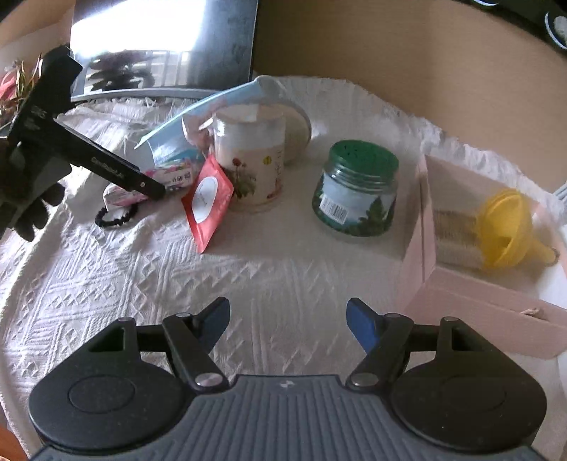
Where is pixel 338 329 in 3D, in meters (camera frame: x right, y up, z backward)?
(0.037, -0.067, -0.183)

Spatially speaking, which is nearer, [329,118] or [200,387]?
[200,387]

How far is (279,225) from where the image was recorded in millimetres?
266

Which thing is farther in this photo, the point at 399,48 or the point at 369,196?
the point at 399,48

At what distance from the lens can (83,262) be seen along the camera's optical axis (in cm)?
20.8

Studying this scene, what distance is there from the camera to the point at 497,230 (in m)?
0.217

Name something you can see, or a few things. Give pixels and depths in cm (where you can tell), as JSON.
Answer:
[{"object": "clear jar", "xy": [252, 159]}, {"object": "red sachet", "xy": [209, 198], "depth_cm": 24.1}, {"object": "pink box", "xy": [478, 294], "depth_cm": 14.1}, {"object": "black hair tie", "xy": [116, 216]}, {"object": "dark monitor", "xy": [159, 42], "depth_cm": 32.1}, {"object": "yellow funnel", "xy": [507, 226], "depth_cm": 20.2}]

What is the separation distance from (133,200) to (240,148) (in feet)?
0.467

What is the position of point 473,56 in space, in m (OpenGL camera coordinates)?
(0.254, 0.247, -0.226)

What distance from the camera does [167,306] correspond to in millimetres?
187

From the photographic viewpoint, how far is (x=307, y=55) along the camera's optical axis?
0.348 meters

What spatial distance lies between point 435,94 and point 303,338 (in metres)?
0.360

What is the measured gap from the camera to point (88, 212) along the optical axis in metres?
0.260

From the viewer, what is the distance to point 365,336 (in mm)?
98

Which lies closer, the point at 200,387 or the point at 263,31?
the point at 200,387

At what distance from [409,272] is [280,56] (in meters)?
0.390

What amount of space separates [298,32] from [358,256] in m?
0.363

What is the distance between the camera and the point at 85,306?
0.176 m
